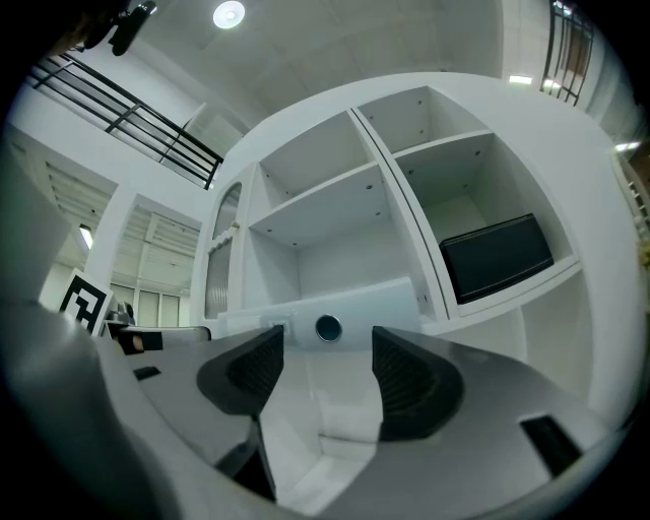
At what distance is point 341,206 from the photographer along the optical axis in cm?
40.7

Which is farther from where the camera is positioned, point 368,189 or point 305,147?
point 305,147

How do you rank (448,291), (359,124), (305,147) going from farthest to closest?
(305,147), (359,124), (448,291)

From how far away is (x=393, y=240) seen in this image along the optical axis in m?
0.465

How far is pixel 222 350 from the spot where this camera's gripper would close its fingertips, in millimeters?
68

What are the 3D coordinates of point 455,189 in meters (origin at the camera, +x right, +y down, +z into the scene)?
(0.380, -0.197, 0.360)

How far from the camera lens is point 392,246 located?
1.519 ft

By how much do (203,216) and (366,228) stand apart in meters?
1.998

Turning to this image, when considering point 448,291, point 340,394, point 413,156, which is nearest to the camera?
point 448,291

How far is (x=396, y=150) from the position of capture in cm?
53.7

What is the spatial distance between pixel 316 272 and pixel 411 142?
0.653 metres

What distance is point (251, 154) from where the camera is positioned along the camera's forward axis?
55.08 inches

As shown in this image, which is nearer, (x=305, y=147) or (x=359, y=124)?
(x=359, y=124)

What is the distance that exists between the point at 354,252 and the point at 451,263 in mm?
340

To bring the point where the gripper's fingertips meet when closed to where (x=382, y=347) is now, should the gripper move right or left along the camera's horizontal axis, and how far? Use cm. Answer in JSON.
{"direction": "right", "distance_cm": 3.7}

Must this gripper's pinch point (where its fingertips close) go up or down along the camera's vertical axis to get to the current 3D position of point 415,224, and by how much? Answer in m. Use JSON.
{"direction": "up", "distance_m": 0.101}

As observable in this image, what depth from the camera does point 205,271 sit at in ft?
1.569

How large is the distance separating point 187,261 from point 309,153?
143.58 inches

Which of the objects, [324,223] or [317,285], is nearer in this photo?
[324,223]

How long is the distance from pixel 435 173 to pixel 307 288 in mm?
536

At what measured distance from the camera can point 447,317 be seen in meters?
0.170

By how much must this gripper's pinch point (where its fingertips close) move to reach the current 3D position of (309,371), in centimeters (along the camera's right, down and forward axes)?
(-5.9, 35.4, 35.7)

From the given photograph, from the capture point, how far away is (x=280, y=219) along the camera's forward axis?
42.3 cm

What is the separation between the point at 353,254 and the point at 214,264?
48.6cm

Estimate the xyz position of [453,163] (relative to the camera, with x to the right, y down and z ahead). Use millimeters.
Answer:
(299, -221, 273)

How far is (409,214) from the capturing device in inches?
9.07

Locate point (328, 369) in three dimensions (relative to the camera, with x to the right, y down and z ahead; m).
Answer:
(0.001, 0.380, 0.445)
